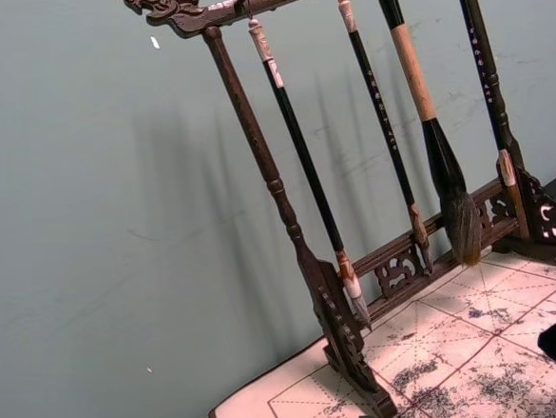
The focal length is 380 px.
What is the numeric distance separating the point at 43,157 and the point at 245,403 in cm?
31.9

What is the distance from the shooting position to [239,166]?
1.367 feet

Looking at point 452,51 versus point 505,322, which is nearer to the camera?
point 505,322

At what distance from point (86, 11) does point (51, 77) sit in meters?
0.072

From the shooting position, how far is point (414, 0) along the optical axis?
1.565ft

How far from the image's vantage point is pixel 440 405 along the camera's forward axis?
310 millimetres

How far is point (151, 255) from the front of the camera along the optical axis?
15.32 inches

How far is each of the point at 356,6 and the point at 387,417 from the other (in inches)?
17.49

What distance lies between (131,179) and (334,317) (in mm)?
238

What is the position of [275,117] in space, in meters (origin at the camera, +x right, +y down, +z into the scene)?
(-0.003, -0.102, 0.419)

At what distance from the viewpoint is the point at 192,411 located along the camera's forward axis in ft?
1.354

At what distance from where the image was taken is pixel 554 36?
0.559m

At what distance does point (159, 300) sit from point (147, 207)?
0.324 feet

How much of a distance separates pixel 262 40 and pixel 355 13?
218 mm

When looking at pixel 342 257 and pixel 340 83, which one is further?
pixel 340 83

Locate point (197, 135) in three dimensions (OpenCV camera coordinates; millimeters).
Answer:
(-86, -78, 398)

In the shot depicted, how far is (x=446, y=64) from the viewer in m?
0.502

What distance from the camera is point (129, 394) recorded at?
0.390m

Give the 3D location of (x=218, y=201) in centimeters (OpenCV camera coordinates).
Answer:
(-6.6, -0.8, 41.1)

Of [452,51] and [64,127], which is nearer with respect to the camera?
[64,127]

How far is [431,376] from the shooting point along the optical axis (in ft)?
1.115
